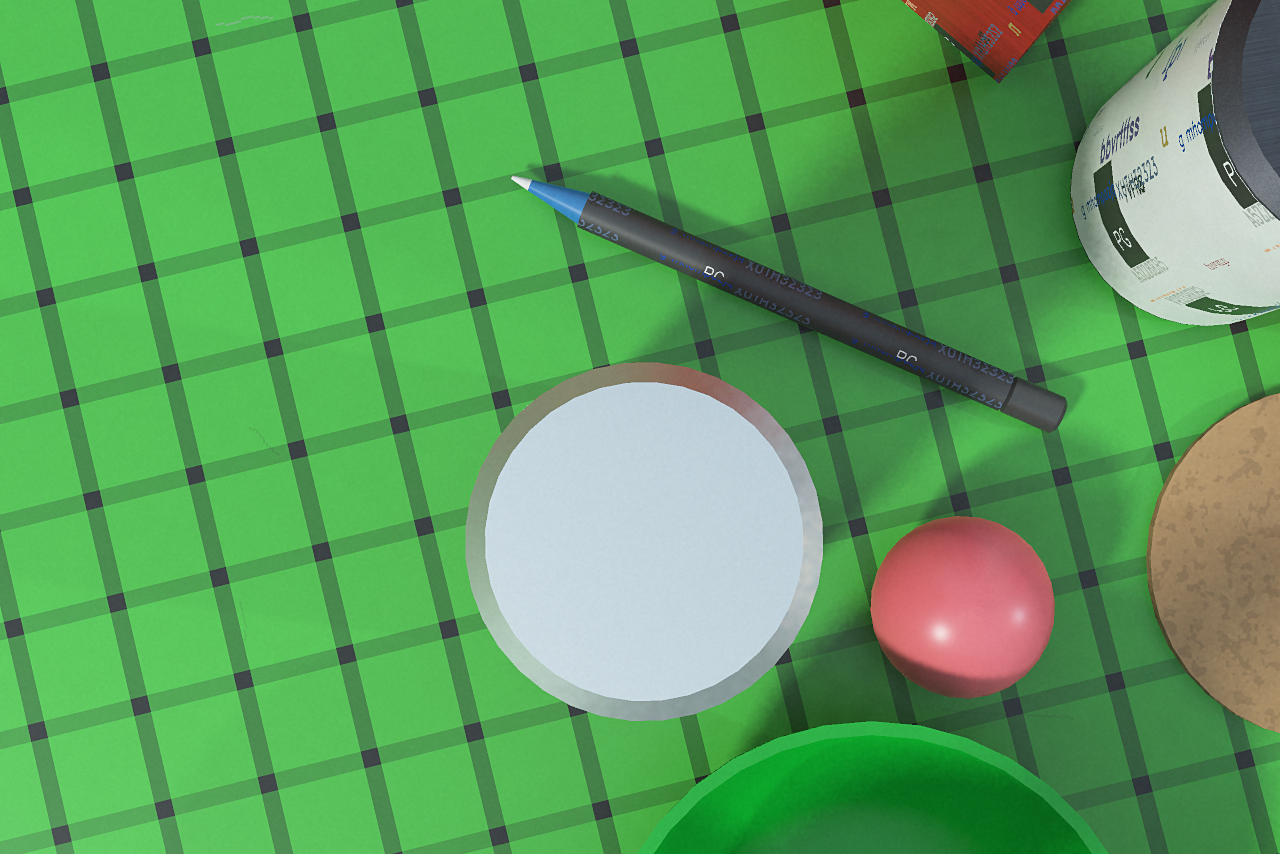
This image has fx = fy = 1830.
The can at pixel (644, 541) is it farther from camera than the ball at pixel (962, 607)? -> no
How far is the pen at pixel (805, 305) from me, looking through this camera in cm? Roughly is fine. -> roughly 45 centimetres
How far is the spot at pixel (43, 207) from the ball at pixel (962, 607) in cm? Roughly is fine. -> roughly 25 centimetres
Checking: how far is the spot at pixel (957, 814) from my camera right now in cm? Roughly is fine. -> roughly 44 centimetres
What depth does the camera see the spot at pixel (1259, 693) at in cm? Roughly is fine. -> roughly 45 centimetres
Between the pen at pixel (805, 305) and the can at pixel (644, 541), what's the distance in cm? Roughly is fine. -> roughly 13 centimetres
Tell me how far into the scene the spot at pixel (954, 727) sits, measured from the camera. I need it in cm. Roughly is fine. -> roughly 45 centimetres
